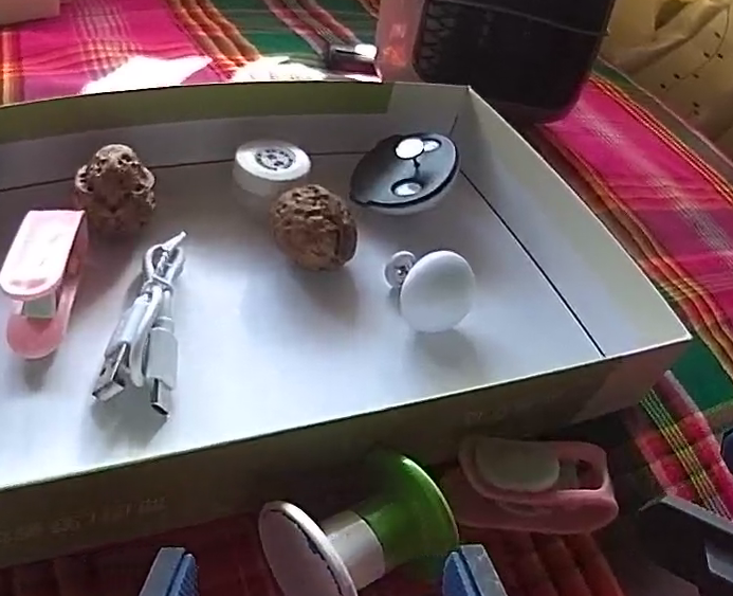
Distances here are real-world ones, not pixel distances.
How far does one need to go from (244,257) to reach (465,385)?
3.19 inches

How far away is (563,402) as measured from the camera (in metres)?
0.173

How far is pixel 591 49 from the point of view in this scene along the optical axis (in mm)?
307

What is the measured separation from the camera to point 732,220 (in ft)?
1.141

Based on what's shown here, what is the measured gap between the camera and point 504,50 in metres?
0.300

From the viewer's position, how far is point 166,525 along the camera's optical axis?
0.132 metres

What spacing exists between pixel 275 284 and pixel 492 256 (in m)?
0.085

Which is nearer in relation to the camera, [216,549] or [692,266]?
[216,549]

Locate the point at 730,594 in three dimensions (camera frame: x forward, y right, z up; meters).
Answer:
(0.115, 0.081, -0.060)

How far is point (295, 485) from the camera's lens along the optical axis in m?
0.141

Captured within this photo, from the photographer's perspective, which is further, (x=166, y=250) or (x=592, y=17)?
(x=592, y=17)

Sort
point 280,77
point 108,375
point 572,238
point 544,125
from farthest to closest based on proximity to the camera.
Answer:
point 544,125
point 280,77
point 572,238
point 108,375

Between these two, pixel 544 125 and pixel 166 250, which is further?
pixel 544 125

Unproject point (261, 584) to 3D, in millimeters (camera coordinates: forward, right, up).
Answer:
(135, -23, -64)

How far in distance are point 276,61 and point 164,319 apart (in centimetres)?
20.7

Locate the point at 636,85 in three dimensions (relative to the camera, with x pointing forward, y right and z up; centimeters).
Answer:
(48.5, 22.0, 18.0)

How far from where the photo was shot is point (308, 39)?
36.9 centimetres

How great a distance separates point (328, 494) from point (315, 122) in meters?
0.152

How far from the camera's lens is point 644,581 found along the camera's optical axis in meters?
0.160

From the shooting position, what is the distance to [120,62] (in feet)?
0.973

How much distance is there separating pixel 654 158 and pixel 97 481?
1.213ft

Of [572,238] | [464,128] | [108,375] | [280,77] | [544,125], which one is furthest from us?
[544,125]

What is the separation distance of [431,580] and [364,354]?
0.232 ft
